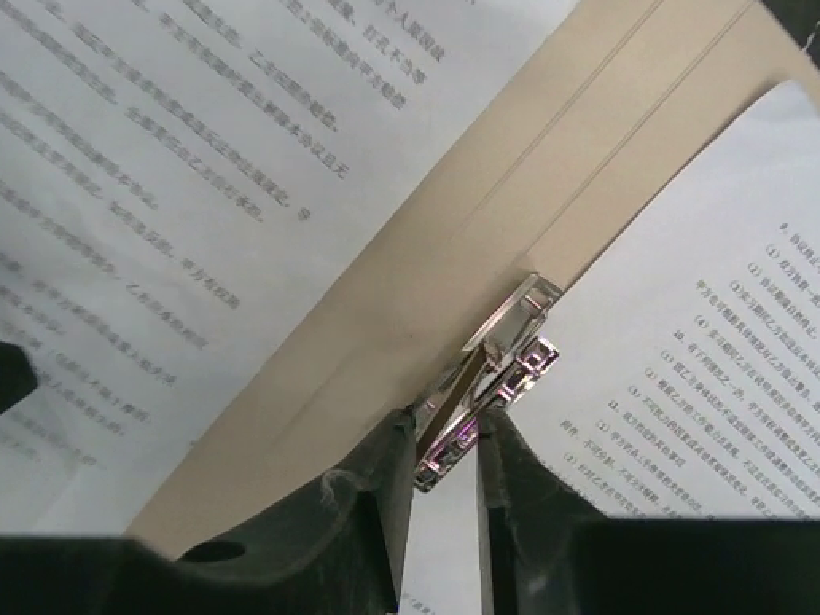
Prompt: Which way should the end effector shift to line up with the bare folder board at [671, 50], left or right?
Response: That's right.

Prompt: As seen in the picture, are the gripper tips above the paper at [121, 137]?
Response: No.

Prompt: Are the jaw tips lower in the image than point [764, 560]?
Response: No.

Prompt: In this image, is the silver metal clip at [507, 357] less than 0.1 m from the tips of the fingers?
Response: Yes

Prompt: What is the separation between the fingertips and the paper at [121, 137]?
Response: roughly 130 mm

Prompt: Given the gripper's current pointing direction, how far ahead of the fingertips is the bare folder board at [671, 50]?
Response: Around 115 mm to go.

